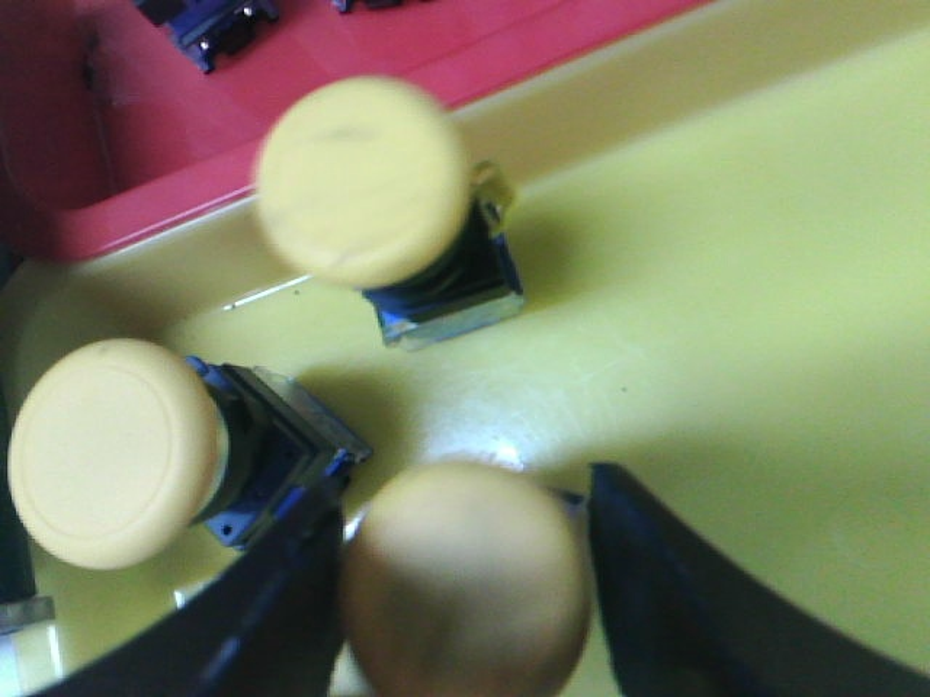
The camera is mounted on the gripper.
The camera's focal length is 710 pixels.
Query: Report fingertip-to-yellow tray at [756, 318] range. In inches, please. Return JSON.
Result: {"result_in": 3.9}
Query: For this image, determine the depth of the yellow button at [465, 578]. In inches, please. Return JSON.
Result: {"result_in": 3.6}
